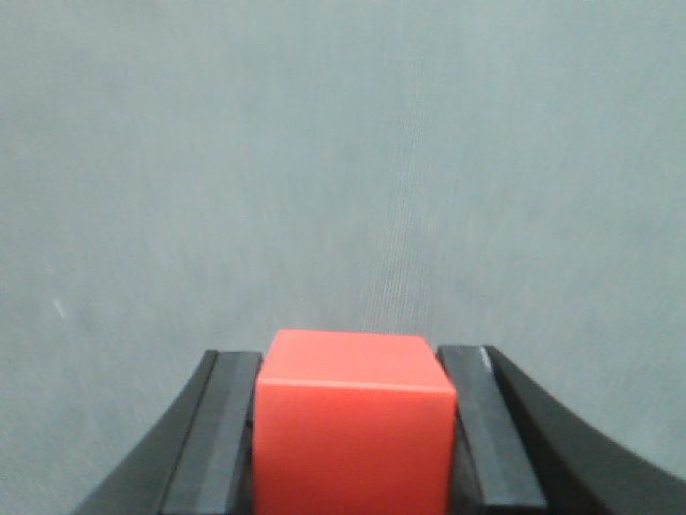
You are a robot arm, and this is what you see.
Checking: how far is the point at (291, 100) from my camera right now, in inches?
19.1 in.
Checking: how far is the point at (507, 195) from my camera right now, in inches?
16.6 in.
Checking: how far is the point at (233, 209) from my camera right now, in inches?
15.6 in.
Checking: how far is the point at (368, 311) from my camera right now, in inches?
13.6 in.
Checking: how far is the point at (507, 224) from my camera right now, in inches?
15.8 in.
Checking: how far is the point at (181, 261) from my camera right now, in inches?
14.3 in.
